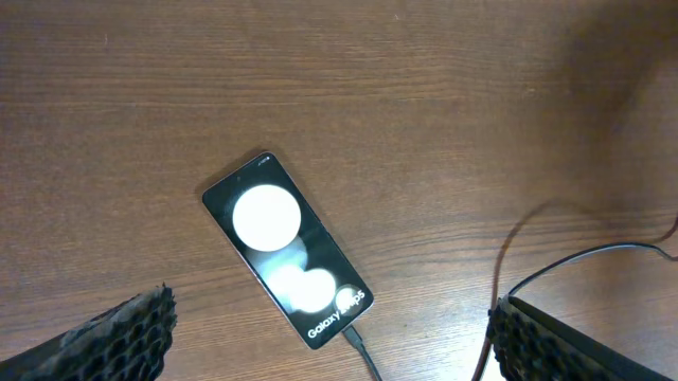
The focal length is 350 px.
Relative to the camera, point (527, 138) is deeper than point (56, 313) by 4 inches.
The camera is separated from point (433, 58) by 14 inches.
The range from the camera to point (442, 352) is 13 inches.
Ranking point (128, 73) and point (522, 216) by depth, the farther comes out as point (522, 216).
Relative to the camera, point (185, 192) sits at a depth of 11 inches.
